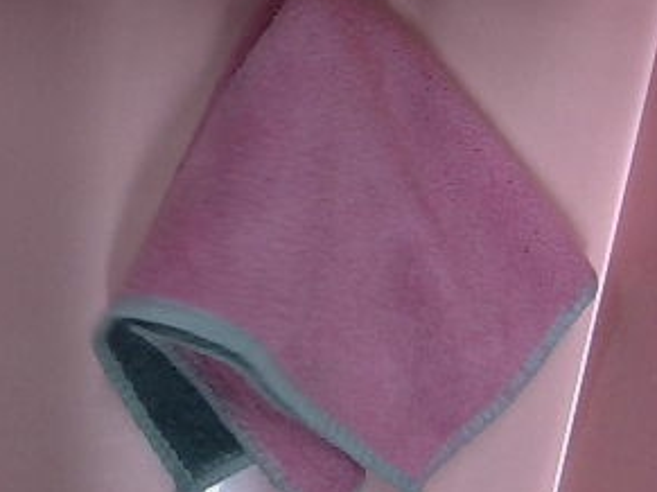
In this picture, how far from the camera is the surface at (493, 335)?
Answer:
31.3 cm
Using depth, how far is the surface at (549, 10) from the surface at (68, 423)?
Answer:
19.2 cm
Work out how far the surface at (549, 10) is from the camera's viewpoint.
Answer:
30.7 cm
Is the surface at (3, 206) less than 70 cm out from the lens? Answer yes or no.
Answer:
Yes
Estimate the real-world distance between the surface at (371, 457) and the surface at (193, 55).
Answer:
12.9 cm
distance camera the surface at (371, 457)
Answer:
31.5 cm
